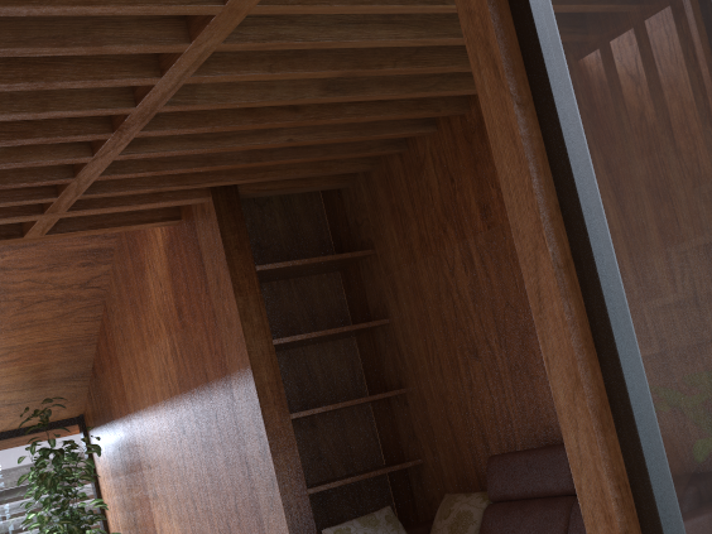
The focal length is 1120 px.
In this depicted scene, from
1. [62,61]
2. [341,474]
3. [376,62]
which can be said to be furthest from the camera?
[341,474]

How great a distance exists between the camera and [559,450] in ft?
14.8

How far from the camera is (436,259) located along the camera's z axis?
18.0 feet

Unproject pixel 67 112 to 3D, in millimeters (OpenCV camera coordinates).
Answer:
(-978, -520, 3912)

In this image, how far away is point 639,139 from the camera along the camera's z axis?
2.07 metres

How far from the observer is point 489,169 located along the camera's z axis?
503 cm

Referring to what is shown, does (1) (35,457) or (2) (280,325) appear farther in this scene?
(1) (35,457)

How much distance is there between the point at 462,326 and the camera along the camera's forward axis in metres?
5.36

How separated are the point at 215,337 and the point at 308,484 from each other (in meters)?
0.93

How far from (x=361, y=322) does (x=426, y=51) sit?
2.18 meters

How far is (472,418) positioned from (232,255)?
142cm

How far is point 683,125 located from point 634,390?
52 cm

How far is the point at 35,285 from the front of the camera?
688 centimetres

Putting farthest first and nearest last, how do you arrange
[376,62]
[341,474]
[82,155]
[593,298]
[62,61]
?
1. [341,474]
2. [82,155]
3. [376,62]
4. [62,61]
5. [593,298]

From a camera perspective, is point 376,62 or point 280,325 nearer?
point 376,62

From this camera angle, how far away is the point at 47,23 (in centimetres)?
334

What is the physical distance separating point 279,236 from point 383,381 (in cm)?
98

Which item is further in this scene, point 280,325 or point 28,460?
point 28,460

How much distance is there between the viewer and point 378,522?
17.1ft

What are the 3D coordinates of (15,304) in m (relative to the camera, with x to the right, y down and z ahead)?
(-2.06, 0.23, 6.92)

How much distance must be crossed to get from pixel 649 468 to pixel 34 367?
595cm

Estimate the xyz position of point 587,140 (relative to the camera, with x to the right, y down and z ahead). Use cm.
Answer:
(45, -25, 219)

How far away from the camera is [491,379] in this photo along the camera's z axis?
521 cm
